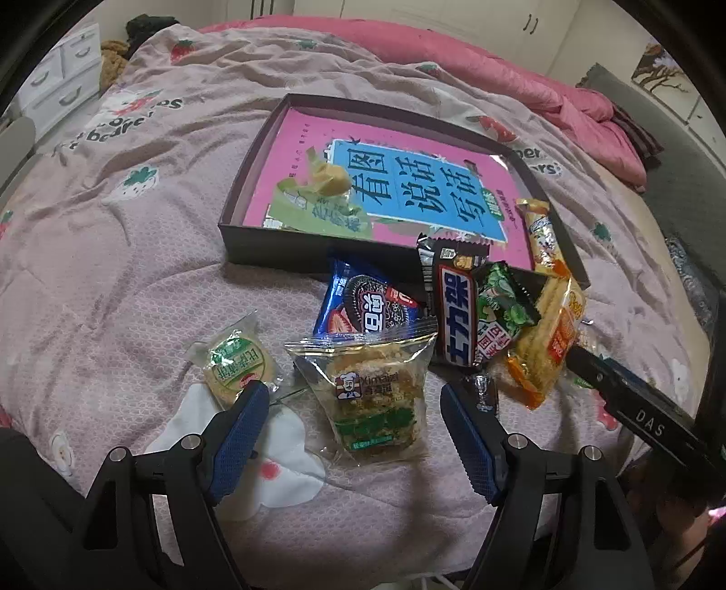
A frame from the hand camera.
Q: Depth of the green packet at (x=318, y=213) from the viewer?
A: 0.176 metres.
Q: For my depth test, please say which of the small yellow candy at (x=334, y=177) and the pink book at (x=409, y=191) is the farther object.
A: The pink book.
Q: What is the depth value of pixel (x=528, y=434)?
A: 0.149 metres.
